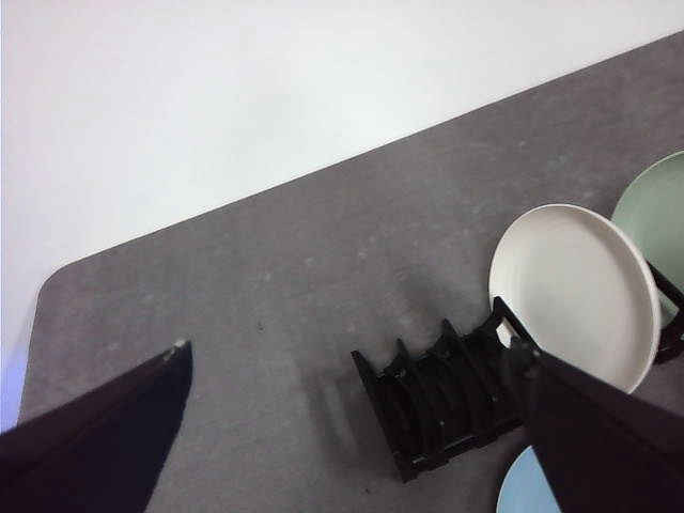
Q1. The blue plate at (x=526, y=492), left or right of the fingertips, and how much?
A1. 1.1 in right

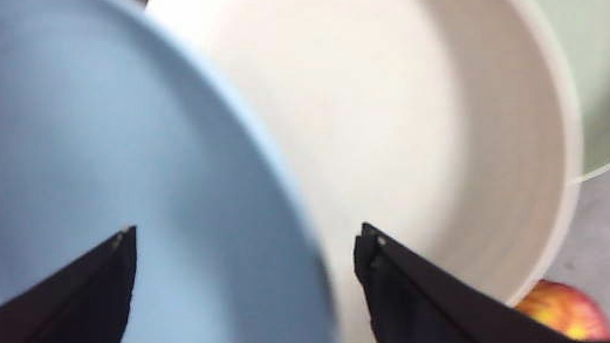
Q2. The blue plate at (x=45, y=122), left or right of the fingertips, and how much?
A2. 2.9 in left

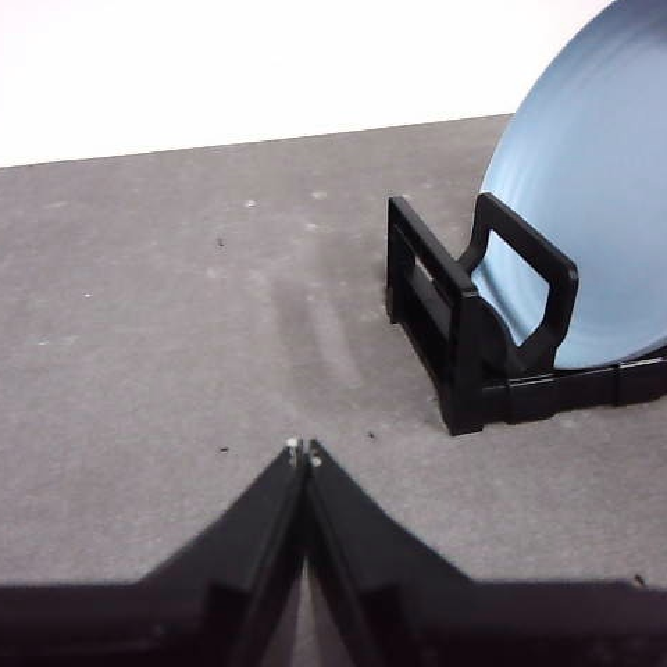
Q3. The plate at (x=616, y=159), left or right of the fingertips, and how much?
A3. 6.5 in right

